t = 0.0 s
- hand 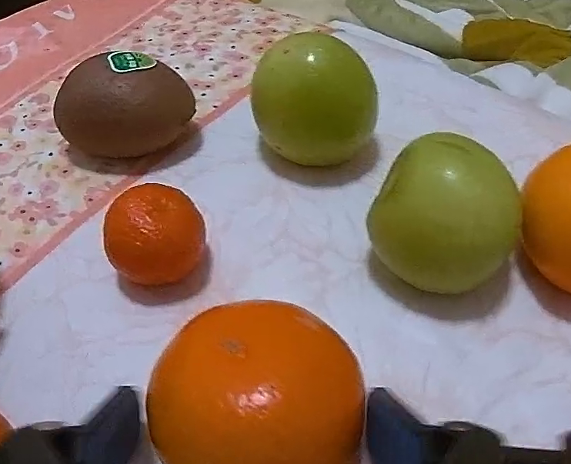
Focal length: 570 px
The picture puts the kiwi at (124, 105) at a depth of 22.9 cm.
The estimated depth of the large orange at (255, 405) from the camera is 11.2 cm.
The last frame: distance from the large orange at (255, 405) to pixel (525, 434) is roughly 9.8 cm
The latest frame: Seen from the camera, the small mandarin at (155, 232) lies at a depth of 18.6 cm.
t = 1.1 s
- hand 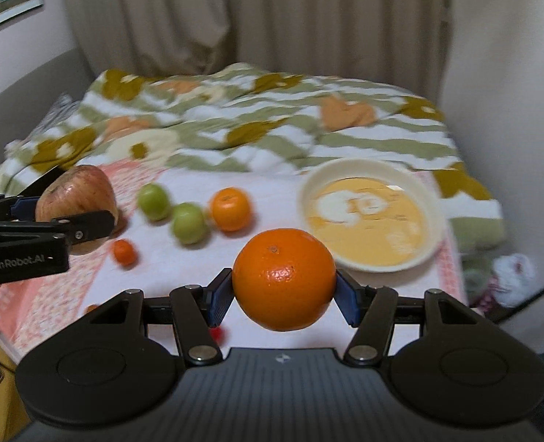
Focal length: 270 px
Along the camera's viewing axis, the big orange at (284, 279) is 11.3 cm out.
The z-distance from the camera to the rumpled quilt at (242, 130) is 83.8 cm.
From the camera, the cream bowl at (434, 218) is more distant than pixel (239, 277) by 19.5 cm.
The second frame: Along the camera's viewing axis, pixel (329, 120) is 84.9 cm out.
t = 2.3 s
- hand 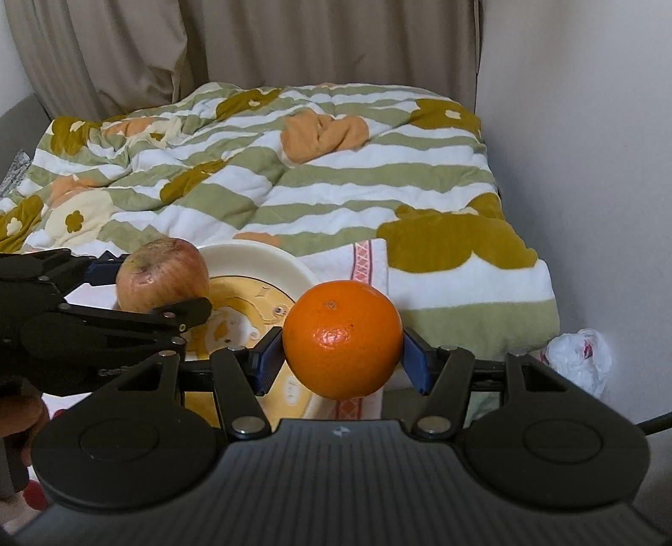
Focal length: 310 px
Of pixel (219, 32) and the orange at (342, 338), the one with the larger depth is pixel (219, 32).
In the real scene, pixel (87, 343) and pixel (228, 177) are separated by 56.4 cm, point to point.
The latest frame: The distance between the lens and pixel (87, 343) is 10.8 cm.
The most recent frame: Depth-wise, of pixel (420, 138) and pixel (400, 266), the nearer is pixel (400, 266).
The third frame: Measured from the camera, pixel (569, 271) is 53.6 cm away.
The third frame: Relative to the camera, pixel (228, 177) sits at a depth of 61.1 cm.
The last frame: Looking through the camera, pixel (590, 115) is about 38.3 cm away.
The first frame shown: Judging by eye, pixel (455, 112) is 26.8 cm from the camera.
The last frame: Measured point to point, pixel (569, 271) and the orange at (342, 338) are 64.5 cm apart.
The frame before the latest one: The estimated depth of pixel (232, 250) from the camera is 34.0 cm.
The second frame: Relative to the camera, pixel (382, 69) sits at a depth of 121.9 cm.
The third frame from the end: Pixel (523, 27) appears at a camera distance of 65.0 cm.
